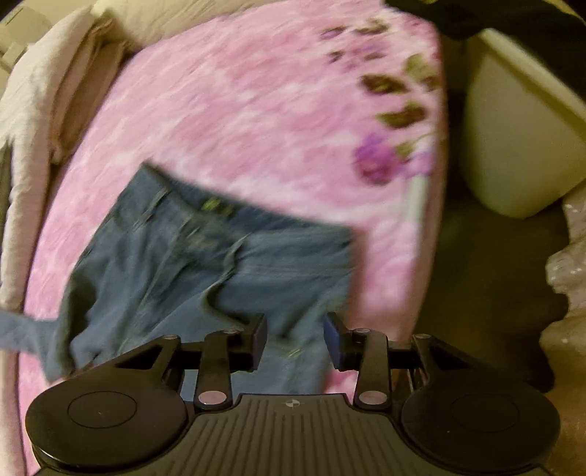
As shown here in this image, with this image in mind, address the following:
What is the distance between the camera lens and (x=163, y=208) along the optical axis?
33.7 centimetres

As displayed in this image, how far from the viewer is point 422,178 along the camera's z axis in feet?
0.766

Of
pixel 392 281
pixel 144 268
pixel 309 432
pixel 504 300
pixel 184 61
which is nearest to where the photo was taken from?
pixel 309 432

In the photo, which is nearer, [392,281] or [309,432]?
[309,432]

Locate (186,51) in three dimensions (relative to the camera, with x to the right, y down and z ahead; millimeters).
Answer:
(-233, -470, 470)

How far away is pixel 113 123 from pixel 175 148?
286 millimetres

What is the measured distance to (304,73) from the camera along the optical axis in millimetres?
325

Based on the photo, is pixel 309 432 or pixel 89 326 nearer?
pixel 309 432

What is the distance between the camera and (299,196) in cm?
27.6

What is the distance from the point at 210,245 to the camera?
28.8cm

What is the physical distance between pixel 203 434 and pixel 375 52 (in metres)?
0.428

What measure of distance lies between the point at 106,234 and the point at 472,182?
3.019ft

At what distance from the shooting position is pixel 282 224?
0.890 feet

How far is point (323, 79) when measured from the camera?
30.9 cm

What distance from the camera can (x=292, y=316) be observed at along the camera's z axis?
0.241 metres

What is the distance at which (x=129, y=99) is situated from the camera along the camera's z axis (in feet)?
1.603

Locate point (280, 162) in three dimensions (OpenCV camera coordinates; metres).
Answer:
(-0.008, -0.104, 0.296)

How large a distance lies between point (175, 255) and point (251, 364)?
24.1 centimetres

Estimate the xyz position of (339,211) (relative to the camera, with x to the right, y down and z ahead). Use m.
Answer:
(0.049, -0.042, 0.255)

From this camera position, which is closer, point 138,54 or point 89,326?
point 89,326

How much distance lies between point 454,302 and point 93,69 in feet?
4.199

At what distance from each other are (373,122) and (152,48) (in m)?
0.718

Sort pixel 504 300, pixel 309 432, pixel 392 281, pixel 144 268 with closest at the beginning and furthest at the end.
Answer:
1. pixel 309 432
2. pixel 392 281
3. pixel 144 268
4. pixel 504 300
